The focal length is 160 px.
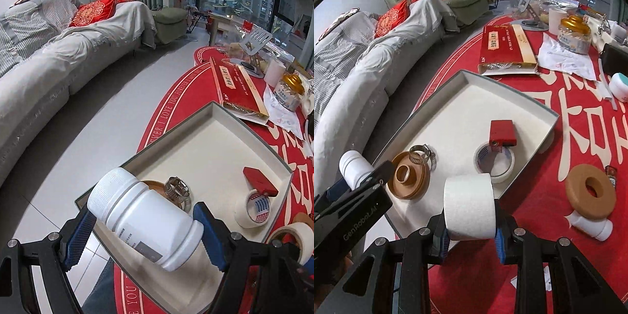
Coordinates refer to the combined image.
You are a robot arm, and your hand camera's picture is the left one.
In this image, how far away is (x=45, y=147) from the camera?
0.74 m

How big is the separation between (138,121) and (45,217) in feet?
2.31

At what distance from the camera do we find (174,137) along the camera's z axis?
24.8cm

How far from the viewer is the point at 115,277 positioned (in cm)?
15.0

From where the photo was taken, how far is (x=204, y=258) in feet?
0.54

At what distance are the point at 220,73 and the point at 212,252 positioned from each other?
1.413 ft

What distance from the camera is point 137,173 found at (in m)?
0.22

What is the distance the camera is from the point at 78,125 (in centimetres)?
83.4

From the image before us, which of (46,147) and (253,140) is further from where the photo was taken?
(46,147)

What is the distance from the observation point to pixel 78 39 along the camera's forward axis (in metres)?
0.61

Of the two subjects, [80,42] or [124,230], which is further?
[80,42]

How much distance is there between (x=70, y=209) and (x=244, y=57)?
41.31 inches

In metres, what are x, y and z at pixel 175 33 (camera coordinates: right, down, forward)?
(0.242, -1.448, 1.405)

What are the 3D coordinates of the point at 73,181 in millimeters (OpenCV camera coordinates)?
(-390, 113, 660)

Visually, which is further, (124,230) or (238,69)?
(238,69)

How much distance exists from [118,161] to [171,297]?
25.49 inches

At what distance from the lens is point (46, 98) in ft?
1.84
